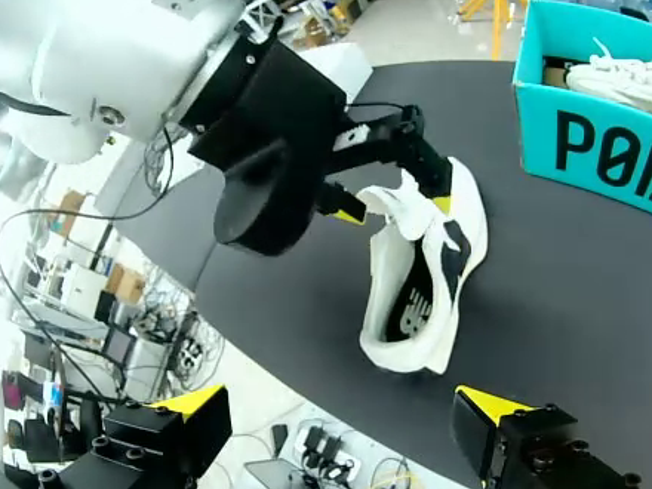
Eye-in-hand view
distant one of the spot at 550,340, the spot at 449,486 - the spot at 449,486
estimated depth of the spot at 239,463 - 49.0 inches
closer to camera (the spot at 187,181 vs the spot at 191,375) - the spot at 187,181
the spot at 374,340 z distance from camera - 11.9 inches
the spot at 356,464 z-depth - 34.3 inches
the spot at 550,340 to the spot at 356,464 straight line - 35.1 inches
